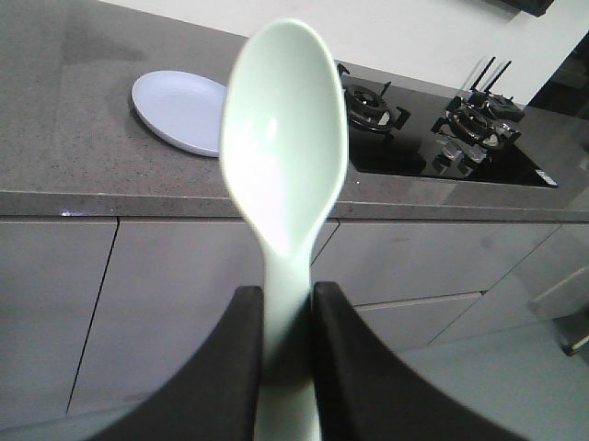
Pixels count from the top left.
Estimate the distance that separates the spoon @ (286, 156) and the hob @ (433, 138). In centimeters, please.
109.3 centimeters
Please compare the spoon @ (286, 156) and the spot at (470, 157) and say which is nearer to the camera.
the spoon @ (286, 156)
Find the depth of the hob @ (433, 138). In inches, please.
45.8 inches
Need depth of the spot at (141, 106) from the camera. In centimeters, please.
71.7 centimeters
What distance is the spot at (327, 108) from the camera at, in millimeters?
142 millimeters
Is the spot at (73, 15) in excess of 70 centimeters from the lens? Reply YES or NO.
YES
